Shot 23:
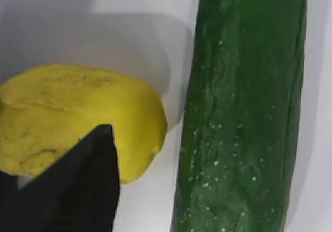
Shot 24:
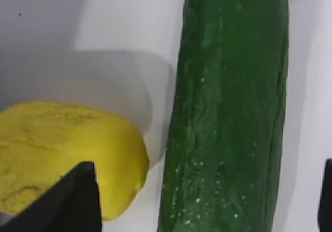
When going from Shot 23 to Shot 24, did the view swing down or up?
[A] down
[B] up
B
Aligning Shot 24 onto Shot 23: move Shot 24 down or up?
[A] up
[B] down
A
